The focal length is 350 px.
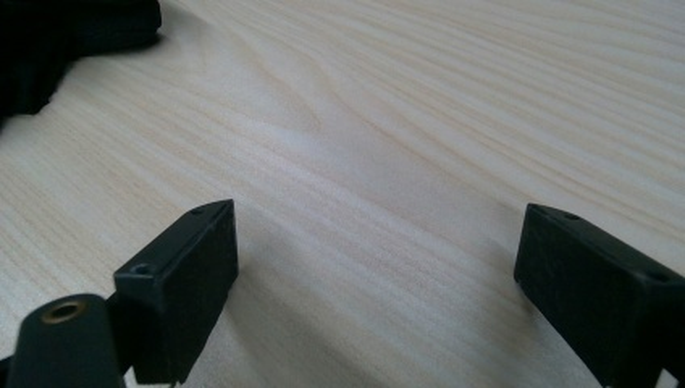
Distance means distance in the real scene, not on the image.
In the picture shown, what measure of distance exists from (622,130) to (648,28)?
0.07 metres

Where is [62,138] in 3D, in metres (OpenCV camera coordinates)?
(-0.101, -0.020, 0.126)

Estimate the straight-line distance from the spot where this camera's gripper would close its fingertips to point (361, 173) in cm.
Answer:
1.5

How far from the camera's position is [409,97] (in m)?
0.14

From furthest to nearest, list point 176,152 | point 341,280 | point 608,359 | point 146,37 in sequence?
point 146,37 → point 176,152 → point 341,280 → point 608,359

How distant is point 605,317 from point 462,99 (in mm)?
93

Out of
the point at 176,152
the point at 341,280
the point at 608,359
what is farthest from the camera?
the point at 176,152

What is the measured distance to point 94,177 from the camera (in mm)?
118

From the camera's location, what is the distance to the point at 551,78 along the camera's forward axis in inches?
5.56

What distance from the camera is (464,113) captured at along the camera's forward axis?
13.2 centimetres

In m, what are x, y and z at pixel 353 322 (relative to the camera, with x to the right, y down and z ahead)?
(0.003, 0.036, 0.097)

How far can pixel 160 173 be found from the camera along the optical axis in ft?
0.39

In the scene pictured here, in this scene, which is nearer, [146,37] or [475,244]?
[475,244]

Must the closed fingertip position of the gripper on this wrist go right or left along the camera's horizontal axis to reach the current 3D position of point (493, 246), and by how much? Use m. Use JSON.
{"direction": "right", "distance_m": 0.038}

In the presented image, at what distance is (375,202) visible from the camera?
11.4 cm

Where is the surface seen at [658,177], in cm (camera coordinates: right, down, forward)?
(10.8, -0.6, 11.9)

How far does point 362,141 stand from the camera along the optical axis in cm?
12.6

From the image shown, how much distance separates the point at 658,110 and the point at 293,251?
14.6cm

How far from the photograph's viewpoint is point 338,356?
0.09 meters

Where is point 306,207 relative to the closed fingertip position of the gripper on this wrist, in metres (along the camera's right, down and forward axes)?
(-0.020, -0.002, 0.001)

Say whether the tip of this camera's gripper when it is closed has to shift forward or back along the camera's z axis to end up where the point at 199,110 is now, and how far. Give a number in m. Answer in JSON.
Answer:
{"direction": "forward", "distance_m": 0.019}

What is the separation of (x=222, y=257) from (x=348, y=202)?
0.05 meters

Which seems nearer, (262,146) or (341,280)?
(341,280)

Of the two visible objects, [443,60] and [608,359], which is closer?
[608,359]

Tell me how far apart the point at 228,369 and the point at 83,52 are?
0.463 feet

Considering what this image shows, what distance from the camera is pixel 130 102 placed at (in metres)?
0.13

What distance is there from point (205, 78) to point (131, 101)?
2.9 centimetres
